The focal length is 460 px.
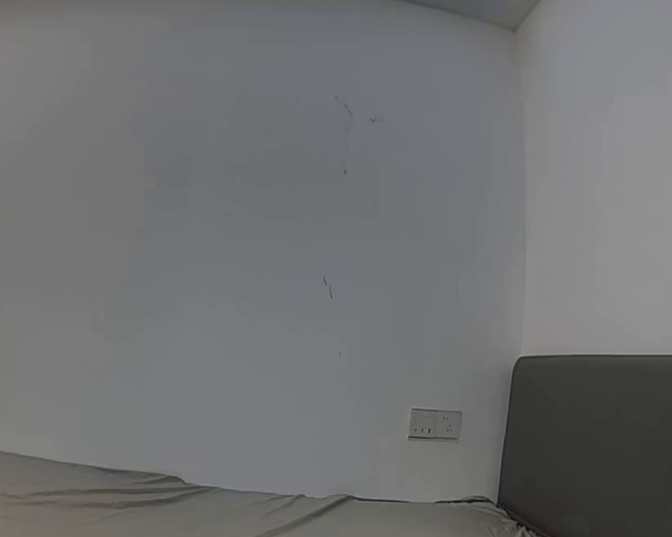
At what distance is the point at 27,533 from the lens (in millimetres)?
692

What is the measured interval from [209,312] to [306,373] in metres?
0.35

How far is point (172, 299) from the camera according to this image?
4.507 ft

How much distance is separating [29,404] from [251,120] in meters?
1.20

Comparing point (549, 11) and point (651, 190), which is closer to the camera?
point (651, 190)

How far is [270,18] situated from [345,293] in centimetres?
109.2

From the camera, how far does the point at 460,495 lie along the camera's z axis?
1.39m

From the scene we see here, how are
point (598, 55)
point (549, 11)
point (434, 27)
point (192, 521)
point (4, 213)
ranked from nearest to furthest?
point (192, 521) < point (598, 55) < point (4, 213) < point (549, 11) < point (434, 27)

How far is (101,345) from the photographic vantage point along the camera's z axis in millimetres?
1310

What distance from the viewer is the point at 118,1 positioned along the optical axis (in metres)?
1.56

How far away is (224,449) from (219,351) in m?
0.30

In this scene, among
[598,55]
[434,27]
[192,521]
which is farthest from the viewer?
[434,27]

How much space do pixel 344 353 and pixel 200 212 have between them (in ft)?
2.10

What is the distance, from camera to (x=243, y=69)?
5.143 feet

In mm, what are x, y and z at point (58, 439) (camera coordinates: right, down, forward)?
(-887, 514, 1227)

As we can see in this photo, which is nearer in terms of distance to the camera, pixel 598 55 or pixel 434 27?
pixel 598 55

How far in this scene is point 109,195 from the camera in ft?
4.62

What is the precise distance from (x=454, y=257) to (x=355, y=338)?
44.0 centimetres

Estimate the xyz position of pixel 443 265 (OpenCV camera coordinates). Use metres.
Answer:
(0.357, -0.017, 1.530)

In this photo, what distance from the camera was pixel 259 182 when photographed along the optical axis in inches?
58.66

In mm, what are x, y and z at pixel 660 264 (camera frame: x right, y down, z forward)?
(768, -45, 939)

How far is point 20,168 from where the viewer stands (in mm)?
1379

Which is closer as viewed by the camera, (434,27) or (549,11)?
(549,11)
